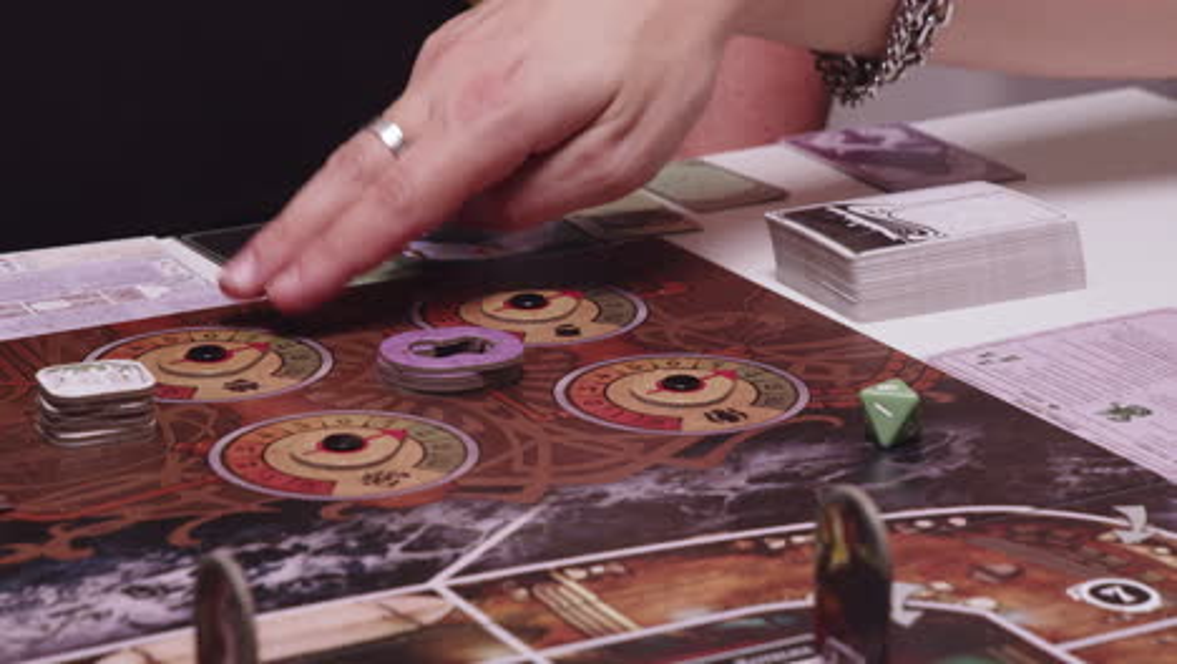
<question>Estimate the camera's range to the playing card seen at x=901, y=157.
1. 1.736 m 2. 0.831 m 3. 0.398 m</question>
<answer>2.</answer>
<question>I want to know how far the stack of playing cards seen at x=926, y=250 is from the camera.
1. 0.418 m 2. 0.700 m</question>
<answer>2.</answer>
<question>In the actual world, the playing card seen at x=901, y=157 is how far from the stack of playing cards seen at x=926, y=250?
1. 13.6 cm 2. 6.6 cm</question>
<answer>1.</answer>
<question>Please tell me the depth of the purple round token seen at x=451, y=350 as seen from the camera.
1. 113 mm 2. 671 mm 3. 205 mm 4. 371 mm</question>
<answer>2.</answer>
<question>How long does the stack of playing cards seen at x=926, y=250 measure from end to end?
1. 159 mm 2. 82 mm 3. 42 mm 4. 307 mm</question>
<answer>2.</answer>
